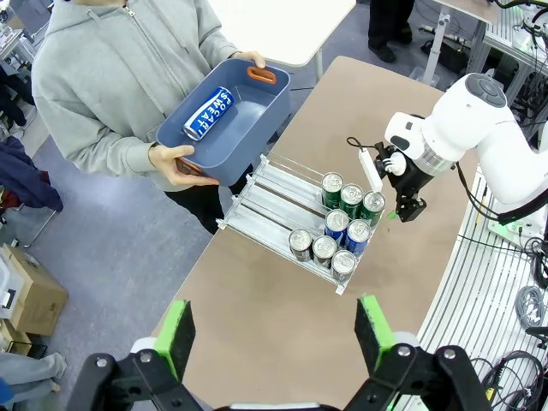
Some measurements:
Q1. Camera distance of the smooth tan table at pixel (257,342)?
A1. 27.9 in

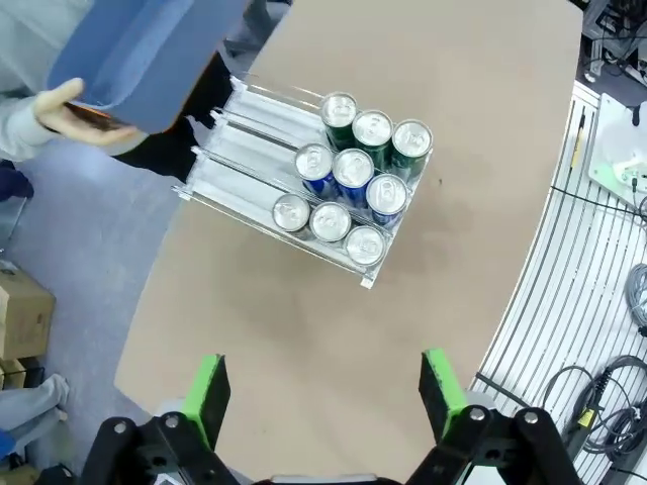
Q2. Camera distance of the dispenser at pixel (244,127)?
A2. 24.7 in

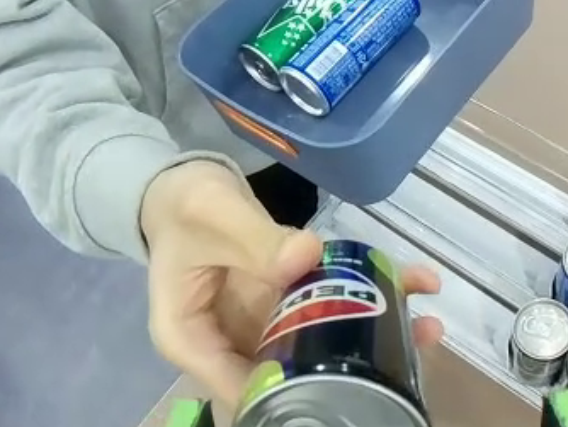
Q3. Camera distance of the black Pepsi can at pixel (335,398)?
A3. 6.3 in

